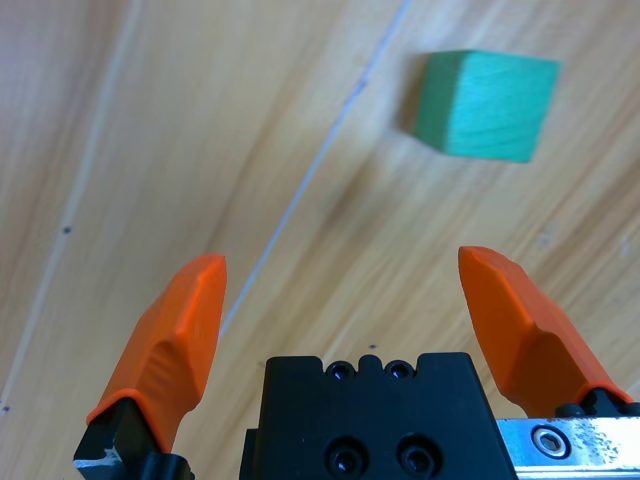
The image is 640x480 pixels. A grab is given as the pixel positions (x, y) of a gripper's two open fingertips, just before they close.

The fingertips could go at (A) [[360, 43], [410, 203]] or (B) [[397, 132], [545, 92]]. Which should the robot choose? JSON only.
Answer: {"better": "B", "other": "slips"}

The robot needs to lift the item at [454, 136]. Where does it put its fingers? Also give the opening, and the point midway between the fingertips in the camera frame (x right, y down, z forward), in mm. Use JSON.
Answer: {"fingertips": [[449, 183], [505, 11]], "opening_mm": 78, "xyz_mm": [74, -66, 184]}

